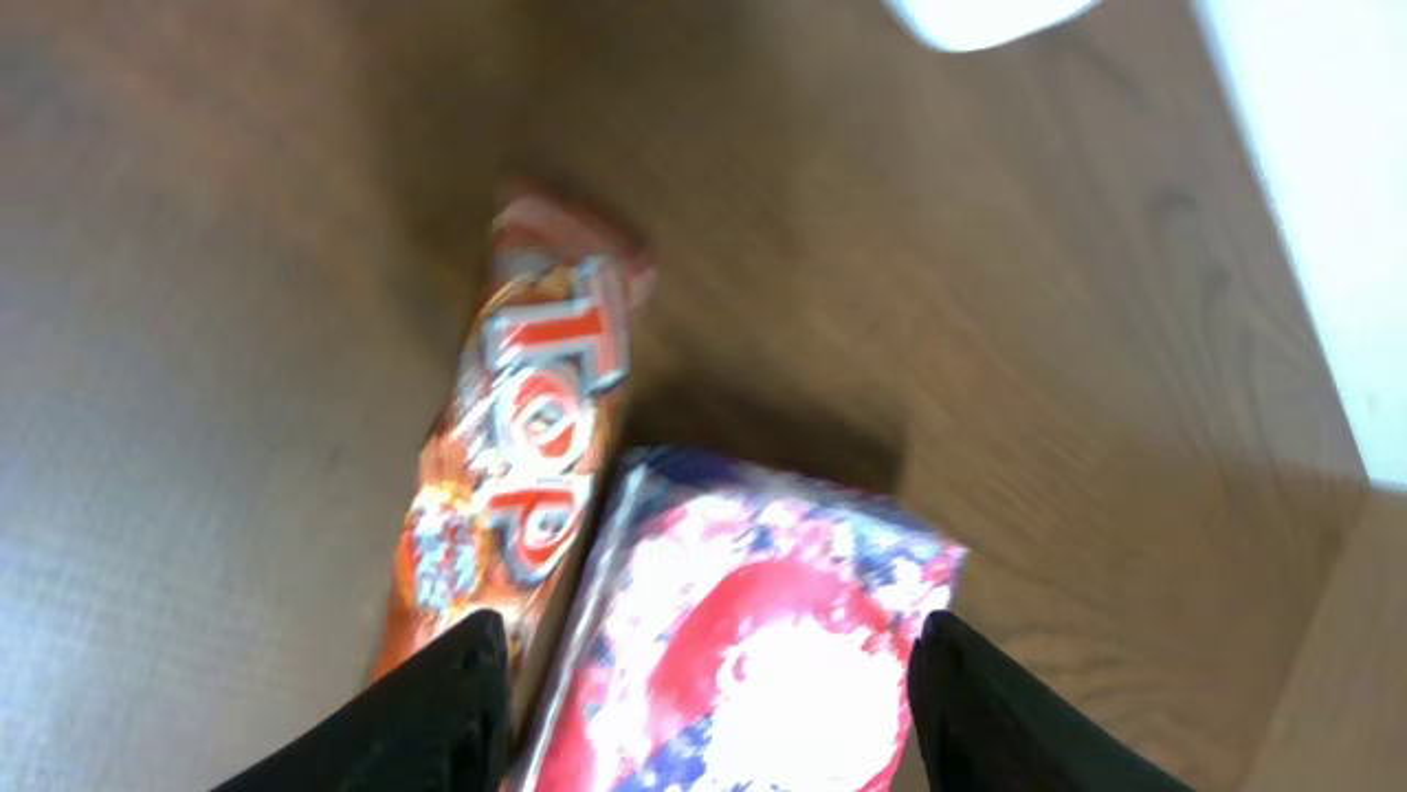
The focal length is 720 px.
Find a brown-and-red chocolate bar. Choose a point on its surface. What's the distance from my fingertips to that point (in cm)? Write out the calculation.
Where the fingertips would meet: pixel (701, 650), depth ≈ 9.5 cm
Brown-and-red chocolate bar: pixel (524, 427), depth ≈ 18.6 cm
Ahead = object depth − fingertip depth = 18.6 − 9.5 = 9.1 cm
Right of the fingertips ≈ -4.7 cm
Down from the fingertips ≈ -2.6 cm
Straight-line distance = √(ahead² + right² + down²) = √(9.1² + (-4.7)² + (-2.6)²) = 10.6 cm
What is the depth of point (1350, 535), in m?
0.681
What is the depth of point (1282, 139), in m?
0.411
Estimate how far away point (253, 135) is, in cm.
15.9
